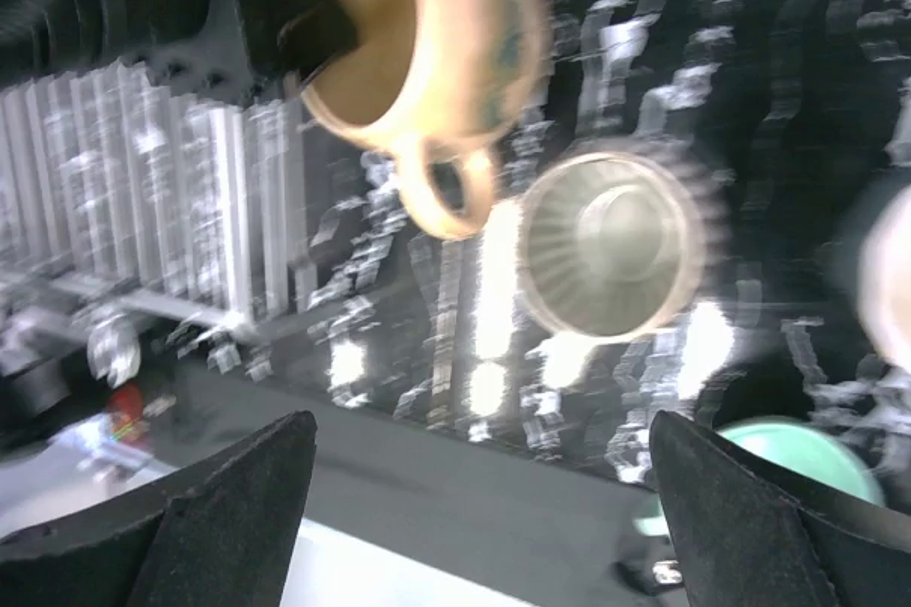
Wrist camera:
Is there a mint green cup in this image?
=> yes
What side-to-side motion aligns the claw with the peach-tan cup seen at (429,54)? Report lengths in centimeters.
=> From here, 1.9 cm left.
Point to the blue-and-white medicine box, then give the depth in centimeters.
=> No blue-and-white medicine box in view, so I can't say.
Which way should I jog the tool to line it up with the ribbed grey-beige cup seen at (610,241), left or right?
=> Should be right.
